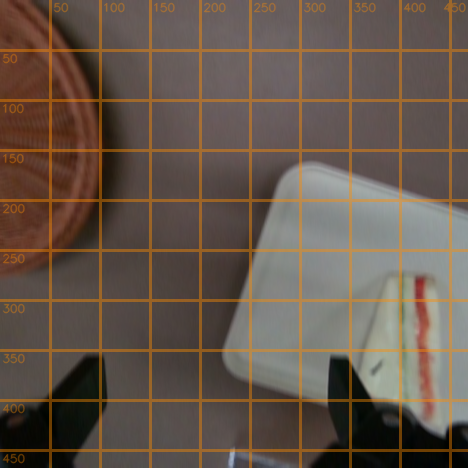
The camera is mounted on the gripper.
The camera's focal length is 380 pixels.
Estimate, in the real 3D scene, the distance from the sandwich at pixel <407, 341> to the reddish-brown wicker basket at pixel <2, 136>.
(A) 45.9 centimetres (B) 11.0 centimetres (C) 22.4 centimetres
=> A
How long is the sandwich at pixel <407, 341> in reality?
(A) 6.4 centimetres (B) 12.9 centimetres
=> B
